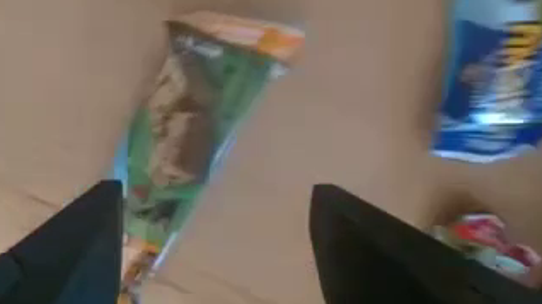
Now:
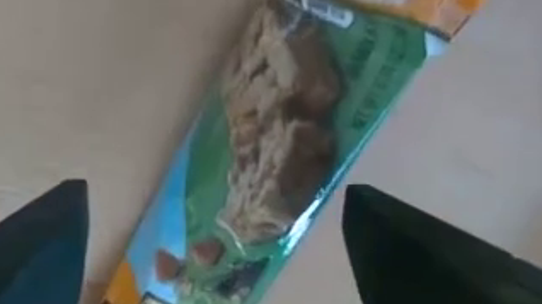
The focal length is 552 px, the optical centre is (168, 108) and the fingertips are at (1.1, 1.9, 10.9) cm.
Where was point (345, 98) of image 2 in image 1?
[217, 100]
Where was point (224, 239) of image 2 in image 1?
[149, 185]
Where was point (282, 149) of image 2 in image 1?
[180, 129]
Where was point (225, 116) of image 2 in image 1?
[148, 108]
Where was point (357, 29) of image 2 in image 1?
[224, 59]
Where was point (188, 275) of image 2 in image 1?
[129, 207]
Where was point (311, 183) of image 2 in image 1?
[203, 152]
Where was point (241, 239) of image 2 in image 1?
[158, 185]
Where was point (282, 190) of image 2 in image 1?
[182, 154]
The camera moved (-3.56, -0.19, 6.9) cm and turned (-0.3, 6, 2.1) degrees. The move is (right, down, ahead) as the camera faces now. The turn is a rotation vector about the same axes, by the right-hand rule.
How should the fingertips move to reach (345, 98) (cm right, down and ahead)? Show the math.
Same point in image 1: (217, 100)
Lens distortion: small
With the camera's turn undone = (217, 100) rotated by (0.3, -6, -2.1) degrees = (159, 96)
Parallax in x = 159 - 345 = -186 px
Pixels from centre = 159 - 168 = -9 px
Depth = (focal length * move right - pixels from centre * move ahead) / parallax = (552 * (-3.56) - (-9) * 6.9) / (-186) = (-1965.12 - (-62.1)) / (-186) = -1903.02 / (-186) = 10.2 cm
Right of the camera = (x - centre x) * depth / focal length = (345 - 168) * 10.2 / 552 = 3.3 cm
Down from the camera = (y - centre y) * depth / focal length = (98 - 108) * 10.2 / 552 = -0.2 cm
From the fingertips = (right, down, depth) - fingertips = (3.3, -0.2, 10.2) - (1.1, 1.9, 10.9) = (2.2, -2.1, -0.7) cm
Would the fingertips close on that exact spot? no
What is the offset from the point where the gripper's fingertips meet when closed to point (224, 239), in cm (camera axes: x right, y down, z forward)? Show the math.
Same point in image 1: (149, 185)
Lens distortion: small
With the camera's turn undone = (149, 185) rotated by (0.3, -6, -2.1) degrees = (94, 184)
Parallax in x = 94 - 224 = -130 px
Pixels from centre = 94 - 168 = -74 px
Depth = (focal length * move right - pixels from centre * move ahead) / parallax = (552 * (-3.56) - (-74) * 6.9) / (-130) = (-1965.12 - (-510.6)) / (-130) = -1454.52 / (-130) = 11.2 cm
Right of the camera = (x - centre x) * depth / focal length = (224 - 168) * 11.2 / 552 = 1.1 cm
Down from the camera = (y - centre y) * depth / focal length = (239 - 108) * 11.2 / 552 = 2.7 cm
From the fingertips = (right, down, depth) - fingertips = (1.1, 2.7, 11.2) - (1.1, 1.9, 10.9) = (0.0, 0.8, 0.3) cm
Would the fingertips close on that exact spot? yes
